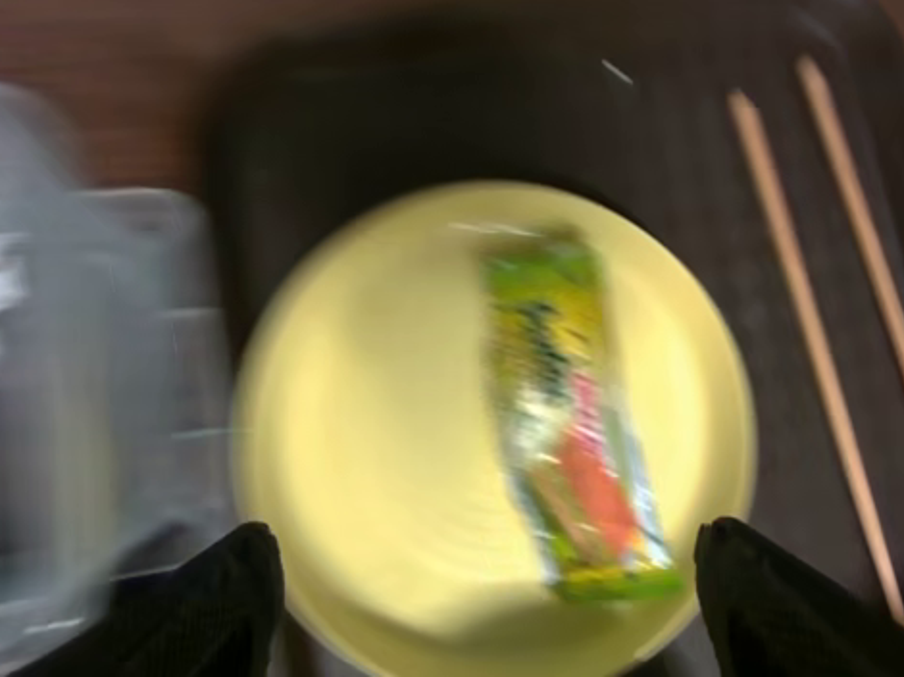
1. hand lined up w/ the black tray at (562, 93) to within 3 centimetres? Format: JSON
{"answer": false}
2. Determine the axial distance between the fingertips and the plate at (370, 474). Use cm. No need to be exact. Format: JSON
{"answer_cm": 12}
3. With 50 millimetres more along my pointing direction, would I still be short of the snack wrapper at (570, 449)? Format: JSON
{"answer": true}
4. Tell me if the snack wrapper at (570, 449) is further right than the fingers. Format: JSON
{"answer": true}
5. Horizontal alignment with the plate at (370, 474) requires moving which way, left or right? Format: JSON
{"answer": "left"}
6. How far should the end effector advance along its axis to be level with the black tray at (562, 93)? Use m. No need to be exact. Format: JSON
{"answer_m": 0.20}
